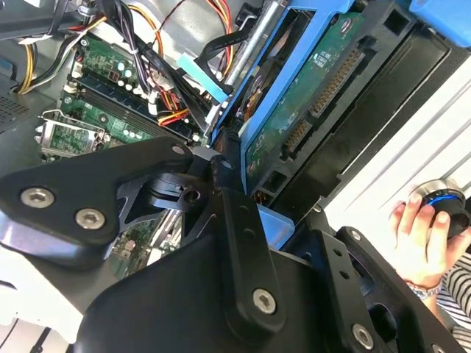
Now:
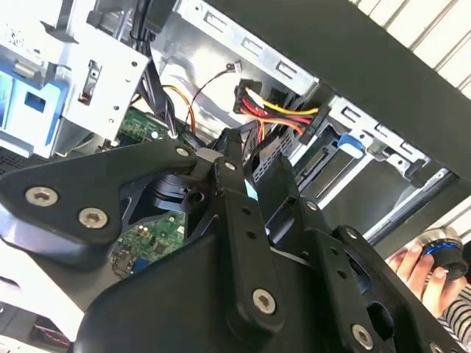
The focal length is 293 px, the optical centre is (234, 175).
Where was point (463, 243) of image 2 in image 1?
[465, 196]
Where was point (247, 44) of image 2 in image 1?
out of view
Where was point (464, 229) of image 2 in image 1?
[465, 181]
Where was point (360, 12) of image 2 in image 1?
out of view
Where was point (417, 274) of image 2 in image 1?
[418, 226]
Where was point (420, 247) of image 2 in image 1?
[420, 197]
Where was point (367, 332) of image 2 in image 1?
on the gripper
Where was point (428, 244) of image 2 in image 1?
[427, 196]
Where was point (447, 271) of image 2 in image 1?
[448, 222]
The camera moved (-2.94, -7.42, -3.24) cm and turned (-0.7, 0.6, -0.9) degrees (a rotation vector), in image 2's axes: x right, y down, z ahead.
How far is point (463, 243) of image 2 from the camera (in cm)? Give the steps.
Same point in image 1: (465, 196)
Lens distortion: small
Corrected for the turn = (465, 196) rotated by (0.7, -0.6, 0.9) degrees = (460, 196)
Parallax in y = 196 − 243 = -47 px
Pixels from centre = 196 − 175 = 21 px
Depth = (focal length × move down − pixels from centre × move ahead) / parallax = (293 × (-7.42) − 21 × (-3.24)) / (-47) = (-2174.06 − (-68.04)) / (-47) = -2106.02 / (-47) = 44.8 cm
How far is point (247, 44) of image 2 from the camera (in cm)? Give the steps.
Same point in image 1: out of view, so can't triangulate
Estimated depth ≈ 14.9 cm
